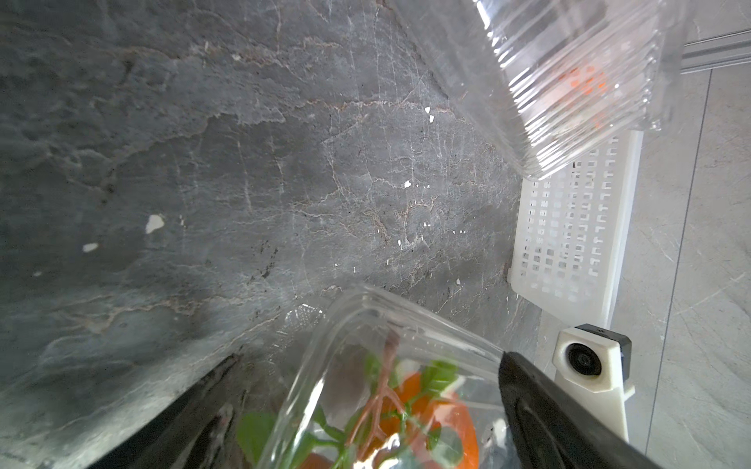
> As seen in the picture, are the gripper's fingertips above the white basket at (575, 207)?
No.
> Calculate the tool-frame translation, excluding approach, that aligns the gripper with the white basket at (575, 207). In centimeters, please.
The gripper should go 22.0 centimeters right and 2.7 centimeters down.
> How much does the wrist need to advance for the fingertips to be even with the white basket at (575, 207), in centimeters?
20.2 centimeters in the pointing direction.
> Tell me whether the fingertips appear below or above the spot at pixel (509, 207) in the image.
In the image, the fingertips are below the spot at pixel (509, 207).
